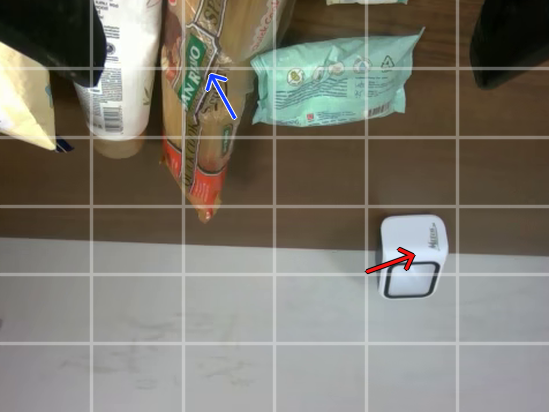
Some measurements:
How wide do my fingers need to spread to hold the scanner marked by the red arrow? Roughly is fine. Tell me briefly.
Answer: Probably around 9 centimetres.
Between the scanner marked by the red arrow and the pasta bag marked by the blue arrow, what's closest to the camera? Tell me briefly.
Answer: Going with the pasta bag.
